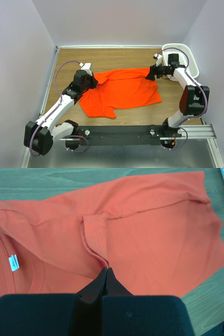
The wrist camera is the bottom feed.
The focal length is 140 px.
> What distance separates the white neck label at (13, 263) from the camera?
The camera is 0.238 meters from the white neck label at (13, 263).
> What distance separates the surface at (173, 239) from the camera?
The camera is 0.377 meters from the surface at (173, 239).
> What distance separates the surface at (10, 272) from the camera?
The camera is 0.240 meters from the surface at (10, 272).
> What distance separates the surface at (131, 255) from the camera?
The camera is 0.326 meters from the surface at (131, 255).
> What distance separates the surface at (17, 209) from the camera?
The camera is 0.244 meters from the surface at (17, 209).
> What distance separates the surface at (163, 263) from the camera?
The camera is 0.356 meters from the surface at (163, 263).
